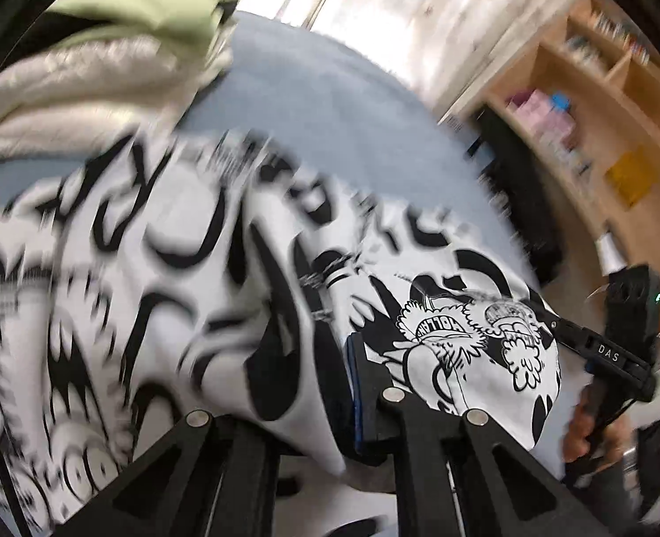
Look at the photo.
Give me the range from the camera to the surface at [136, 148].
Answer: Roughly 14.4cm.
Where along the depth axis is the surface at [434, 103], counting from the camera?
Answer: Depth: 105.1cm.
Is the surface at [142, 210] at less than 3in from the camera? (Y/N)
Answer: N
